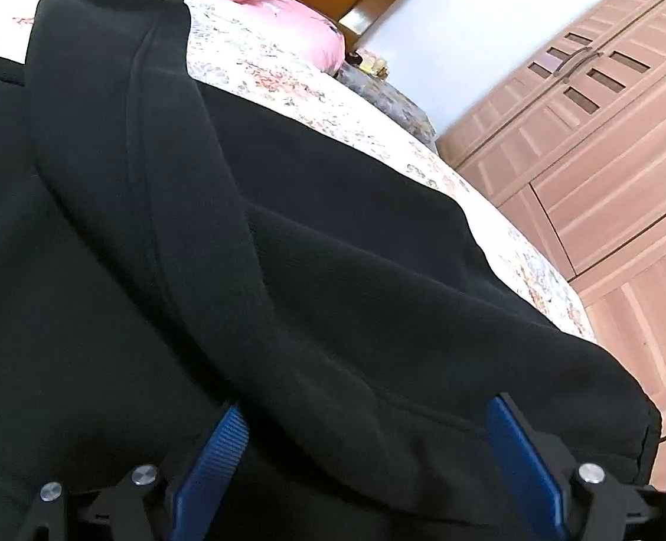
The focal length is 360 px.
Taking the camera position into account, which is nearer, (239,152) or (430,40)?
(239,152)

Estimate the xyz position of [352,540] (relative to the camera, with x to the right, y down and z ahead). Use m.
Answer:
(0.005, 0.095, 0.103)

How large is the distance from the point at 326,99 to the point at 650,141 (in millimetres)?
802

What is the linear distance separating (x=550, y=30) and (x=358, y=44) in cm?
89.7

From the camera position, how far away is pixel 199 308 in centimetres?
10.5

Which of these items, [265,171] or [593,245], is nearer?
[265,171]

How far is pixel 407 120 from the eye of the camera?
4.201 ft

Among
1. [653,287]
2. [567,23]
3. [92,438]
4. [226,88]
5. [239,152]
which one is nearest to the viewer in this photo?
[92,438]

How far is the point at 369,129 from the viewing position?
0.369 meters

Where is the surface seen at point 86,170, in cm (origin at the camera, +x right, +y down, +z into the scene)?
(-9.3, -3.9, 11.0)

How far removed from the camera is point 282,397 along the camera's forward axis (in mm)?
108

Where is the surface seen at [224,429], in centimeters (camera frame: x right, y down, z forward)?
(-3.2, 4.4, 9.3)

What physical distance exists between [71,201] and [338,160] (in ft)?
0.535

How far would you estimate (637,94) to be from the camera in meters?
0.658

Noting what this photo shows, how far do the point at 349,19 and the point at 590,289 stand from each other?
52.80 inches

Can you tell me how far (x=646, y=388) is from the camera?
1.309ft

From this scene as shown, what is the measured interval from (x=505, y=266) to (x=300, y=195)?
0.276 m

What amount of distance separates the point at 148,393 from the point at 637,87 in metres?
1.218

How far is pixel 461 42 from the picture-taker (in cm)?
134.6

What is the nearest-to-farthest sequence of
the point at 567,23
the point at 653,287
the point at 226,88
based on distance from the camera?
the point at 226,88
the point at 653,287
the point at 567,23

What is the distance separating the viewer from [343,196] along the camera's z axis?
0.714 feet

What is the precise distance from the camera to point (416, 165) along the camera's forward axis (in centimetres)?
38.9
